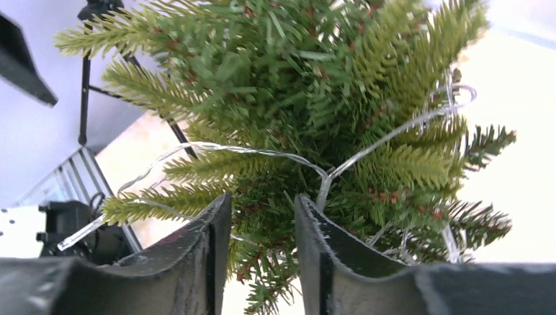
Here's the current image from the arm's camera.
Okay, the point at (510, 61) versus the point at (0, 62): which one's closer to the camera?
=> the point at (0, 62)
Looking at this photo, what's the depth of the point at (102, 107)? In inches, please. Round it.
=> 27 inches
The point at (307, 3): less than 2.6 inches from camera?
=> no
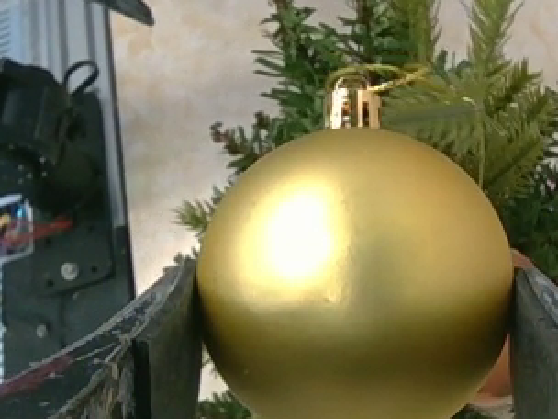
Okay, the point at (235, 272) versus the point at (94, 182): which one's closer to the camera?
=> the point at (235, 272)
Looking at this photo, what's the depth of the point at (144, 103)? In inches, please. Round it.
=> 30 inches
The point at (87, 199): less than 20 inches from camera?
=> no
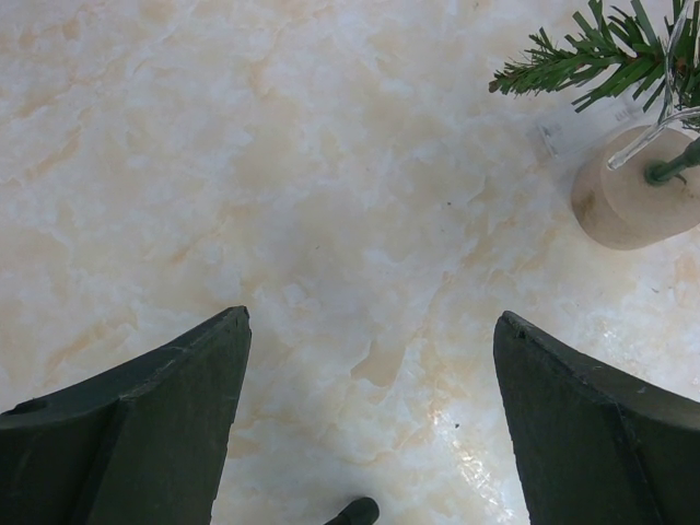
Okay, the point at (432, 224) versus the point at (617, 422): which one's closer to the camera?
=> the point at (617, 422)
Looking at this photo, what's the depth of the point at (361, 270)? In inches, please. Round it.
=> 14 inches
The point at (404, 371): less than 30 inches from camera?
=> yes
